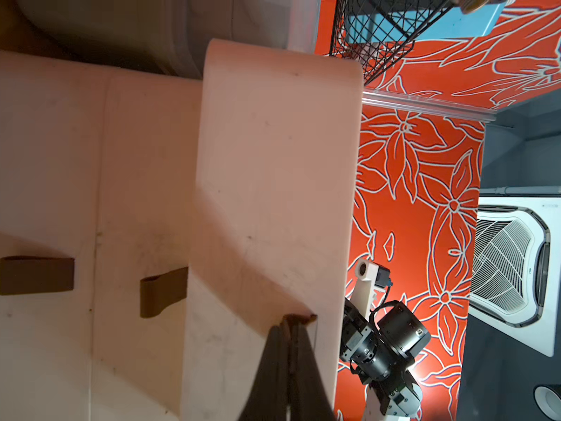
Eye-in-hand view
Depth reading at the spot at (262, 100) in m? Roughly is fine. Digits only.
0.10
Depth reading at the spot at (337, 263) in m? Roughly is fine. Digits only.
0.10
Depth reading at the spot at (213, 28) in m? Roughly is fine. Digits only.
0.17
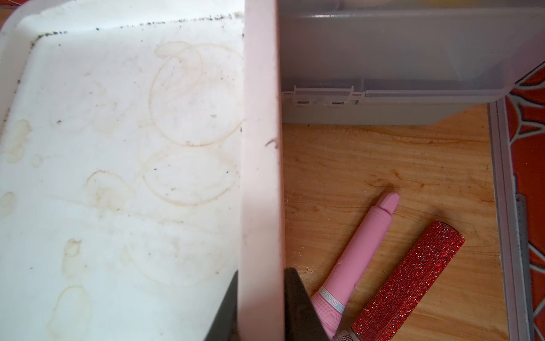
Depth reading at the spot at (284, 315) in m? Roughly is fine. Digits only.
0.07
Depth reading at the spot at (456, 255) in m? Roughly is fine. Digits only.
0.32
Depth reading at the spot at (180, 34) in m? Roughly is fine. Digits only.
0.13
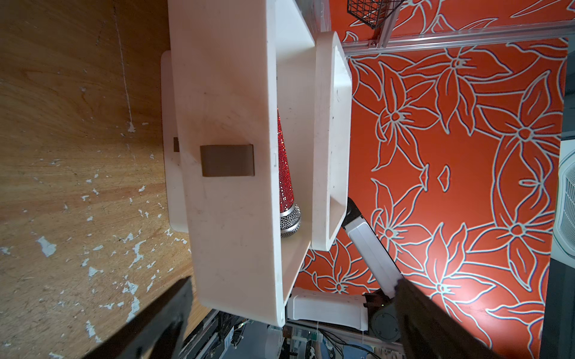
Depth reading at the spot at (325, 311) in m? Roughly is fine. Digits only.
0.49
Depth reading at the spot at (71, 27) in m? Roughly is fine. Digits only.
0.20
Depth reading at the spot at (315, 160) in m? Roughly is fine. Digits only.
0.24
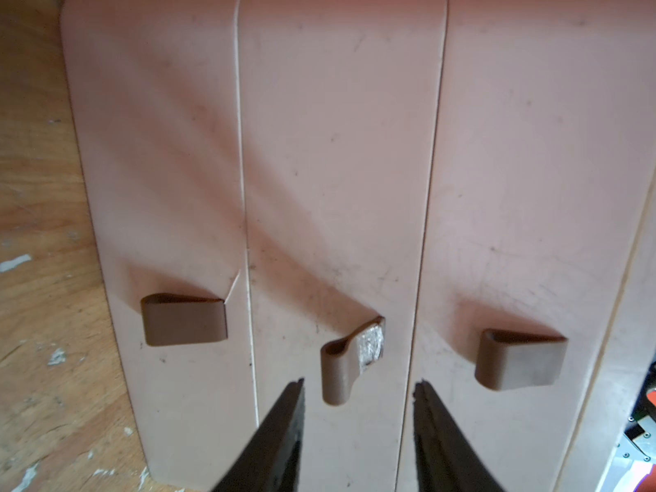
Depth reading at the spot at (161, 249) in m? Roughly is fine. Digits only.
0.13
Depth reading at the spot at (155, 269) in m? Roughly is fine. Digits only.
0.14
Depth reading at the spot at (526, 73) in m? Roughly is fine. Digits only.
0.08
